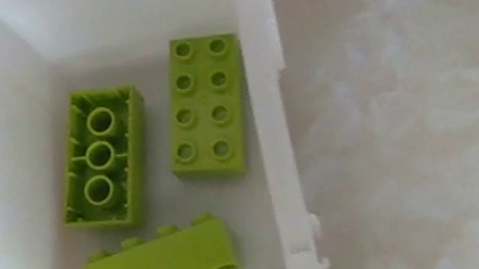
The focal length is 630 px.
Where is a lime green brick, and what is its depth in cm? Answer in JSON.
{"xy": [207, 132], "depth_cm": 27.8}
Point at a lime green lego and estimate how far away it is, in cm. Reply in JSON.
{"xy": [163, 266], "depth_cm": 25.3}
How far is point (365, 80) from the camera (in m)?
0.290
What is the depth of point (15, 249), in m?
0.239
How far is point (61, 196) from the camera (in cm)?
29.2
